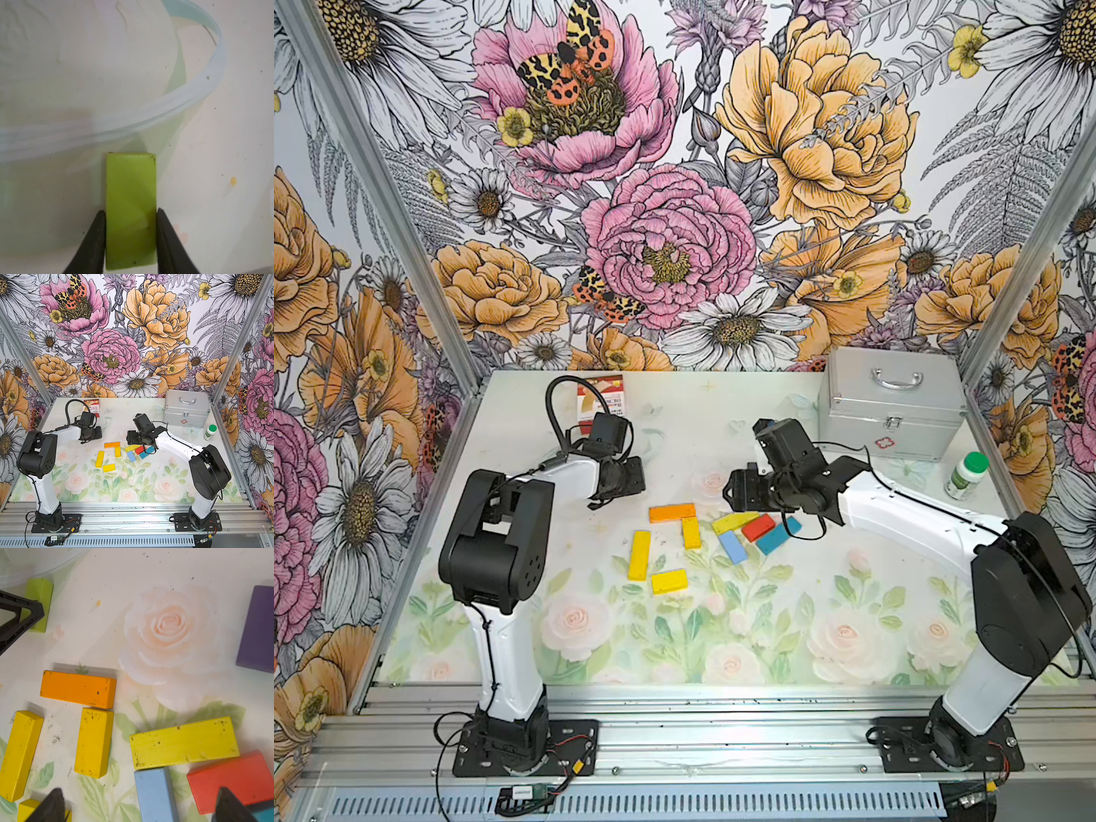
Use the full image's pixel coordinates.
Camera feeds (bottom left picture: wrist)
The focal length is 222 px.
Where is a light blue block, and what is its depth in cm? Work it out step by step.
Pixel: (157, 808)
Endpoints: (141, 814), (177, 808)
Apparent size = √((177 − 141)² + (814 − 808)²) = 36 px
Real size ≈ 3.1 cm
Distance = focal length × real size / apparent size = 222 × 3.1 / 36 = 19.1 cm
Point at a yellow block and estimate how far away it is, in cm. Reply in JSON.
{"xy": [182, 741], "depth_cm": 18.6}
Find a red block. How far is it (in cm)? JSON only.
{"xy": [233, 780], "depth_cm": 16.8}
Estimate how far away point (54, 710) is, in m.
0.257
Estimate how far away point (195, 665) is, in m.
0.203
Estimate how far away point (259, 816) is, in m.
0.159
